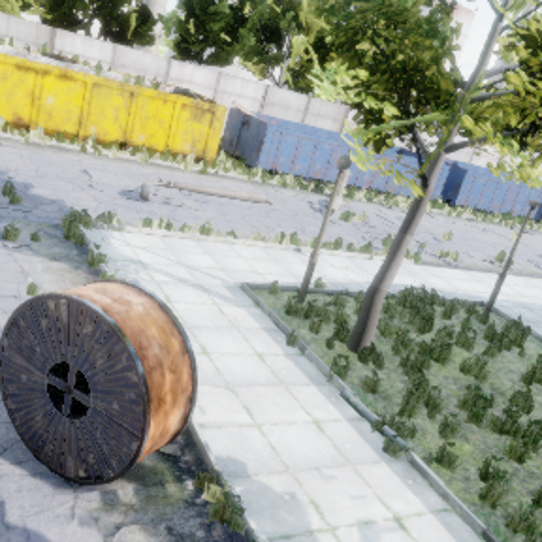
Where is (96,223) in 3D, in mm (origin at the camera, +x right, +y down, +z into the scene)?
(-4256, -1152, 14606)

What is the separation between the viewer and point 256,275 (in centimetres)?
1462

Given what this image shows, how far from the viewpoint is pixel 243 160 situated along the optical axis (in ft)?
93.2

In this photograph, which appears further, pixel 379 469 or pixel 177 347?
pixel 379 469

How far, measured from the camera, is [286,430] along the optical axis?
861 cm

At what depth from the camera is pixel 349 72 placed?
9607mm

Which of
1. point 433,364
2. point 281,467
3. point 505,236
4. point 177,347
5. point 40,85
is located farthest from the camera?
point 505,236

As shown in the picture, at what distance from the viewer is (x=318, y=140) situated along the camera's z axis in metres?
29.1

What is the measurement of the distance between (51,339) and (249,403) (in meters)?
3.66

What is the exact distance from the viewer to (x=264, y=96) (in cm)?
3459

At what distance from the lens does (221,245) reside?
1614cm

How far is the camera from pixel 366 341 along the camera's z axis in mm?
11727

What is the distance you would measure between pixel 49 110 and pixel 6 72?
1938 millimetres

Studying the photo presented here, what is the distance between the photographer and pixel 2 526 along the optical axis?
5666 mm

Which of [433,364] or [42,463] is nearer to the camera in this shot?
[42,463]

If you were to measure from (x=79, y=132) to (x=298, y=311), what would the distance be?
49.4ft

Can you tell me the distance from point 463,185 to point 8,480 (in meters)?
32.3

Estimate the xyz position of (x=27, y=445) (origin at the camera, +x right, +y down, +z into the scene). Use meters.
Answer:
(-2.74, 1.96, 6.63)

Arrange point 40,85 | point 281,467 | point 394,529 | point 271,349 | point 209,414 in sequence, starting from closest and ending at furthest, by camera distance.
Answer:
point 394,529 < point 281,467 < point 209,414 < point 271,349 < point 40,85

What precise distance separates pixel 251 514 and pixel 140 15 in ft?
114

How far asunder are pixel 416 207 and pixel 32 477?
7734 millimetres

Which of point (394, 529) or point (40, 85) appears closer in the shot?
point (394, 529)

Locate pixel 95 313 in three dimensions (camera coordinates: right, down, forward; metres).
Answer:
(-1.73, 0.42, 5.84)
